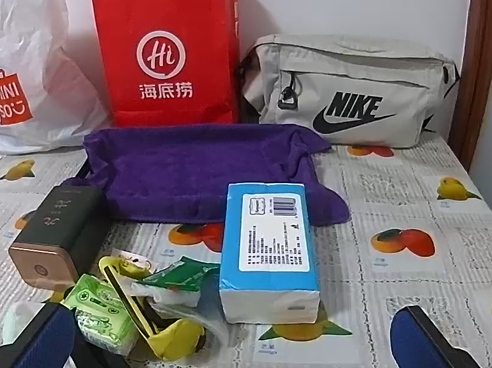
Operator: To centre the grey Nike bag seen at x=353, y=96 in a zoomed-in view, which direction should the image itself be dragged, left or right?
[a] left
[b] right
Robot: [a]
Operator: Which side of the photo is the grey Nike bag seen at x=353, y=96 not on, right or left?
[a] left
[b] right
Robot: [a]
